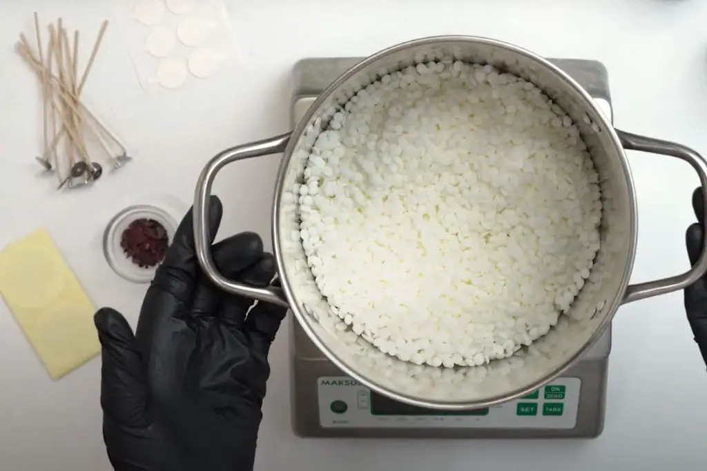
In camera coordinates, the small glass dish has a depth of 76 centimeters.
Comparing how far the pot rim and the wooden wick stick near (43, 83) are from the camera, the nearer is the pot rim.
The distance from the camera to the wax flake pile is 70 centimeters.
